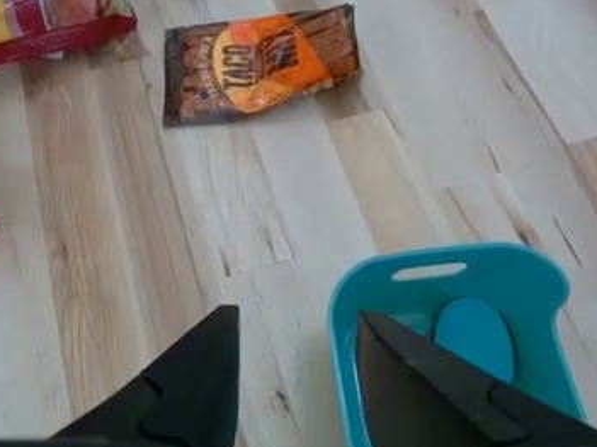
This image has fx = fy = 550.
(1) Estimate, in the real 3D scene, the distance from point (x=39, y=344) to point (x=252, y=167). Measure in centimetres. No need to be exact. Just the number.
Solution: 15
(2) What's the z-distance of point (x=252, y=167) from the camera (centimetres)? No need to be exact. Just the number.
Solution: 33
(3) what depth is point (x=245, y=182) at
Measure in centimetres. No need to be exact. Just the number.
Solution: 32
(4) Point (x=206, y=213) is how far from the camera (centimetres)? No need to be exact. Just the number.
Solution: 31
